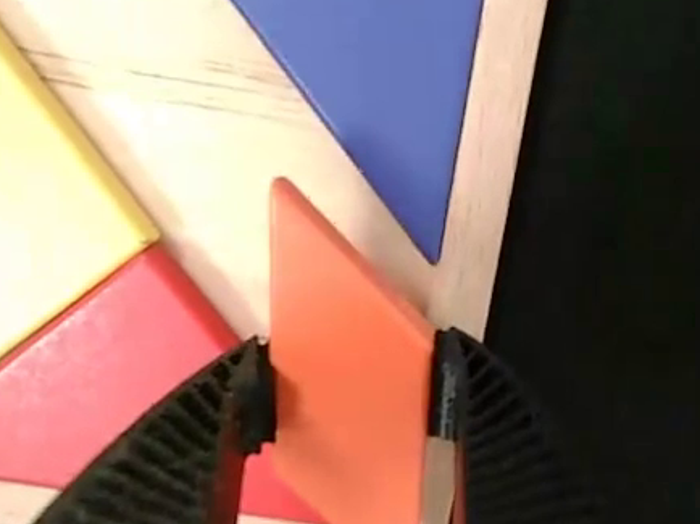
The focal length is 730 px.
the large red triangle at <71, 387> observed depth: 136 millimetres
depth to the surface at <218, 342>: 134 millimetres
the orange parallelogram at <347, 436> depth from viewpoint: 118 millimetres
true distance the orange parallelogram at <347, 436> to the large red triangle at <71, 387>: 55 millimetres
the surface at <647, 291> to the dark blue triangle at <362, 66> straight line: 66 millimetres
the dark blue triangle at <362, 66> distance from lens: 122 millimetres
